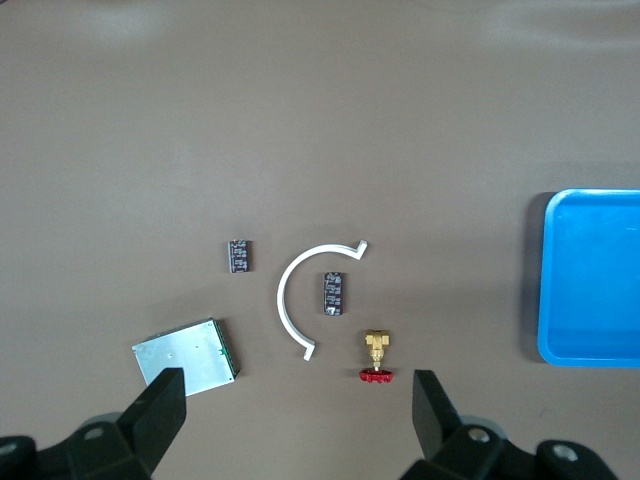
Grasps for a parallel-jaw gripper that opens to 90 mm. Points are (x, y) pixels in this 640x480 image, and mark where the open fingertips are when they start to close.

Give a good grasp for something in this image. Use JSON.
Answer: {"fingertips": [[166, 321], [181, 365]]}

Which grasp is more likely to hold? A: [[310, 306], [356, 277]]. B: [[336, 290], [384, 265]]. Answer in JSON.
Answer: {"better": "A", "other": "finger_hits_object"}

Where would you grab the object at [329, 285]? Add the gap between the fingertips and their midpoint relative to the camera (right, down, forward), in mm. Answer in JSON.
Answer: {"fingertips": [[318, 292], [347, 291]], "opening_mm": 44, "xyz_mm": [15, 73, 592]}

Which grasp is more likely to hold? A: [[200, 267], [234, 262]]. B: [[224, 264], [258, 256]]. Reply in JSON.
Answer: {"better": "B", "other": "finger_hits_object"}

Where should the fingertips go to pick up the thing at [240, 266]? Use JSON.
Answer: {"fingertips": [[225, 256], [256, 254]]}

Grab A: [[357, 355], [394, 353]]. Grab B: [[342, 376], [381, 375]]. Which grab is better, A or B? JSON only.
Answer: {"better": "A", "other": "finger_hits_object"}

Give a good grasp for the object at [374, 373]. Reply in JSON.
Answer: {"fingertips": [[362, 352], [387, 353]]}

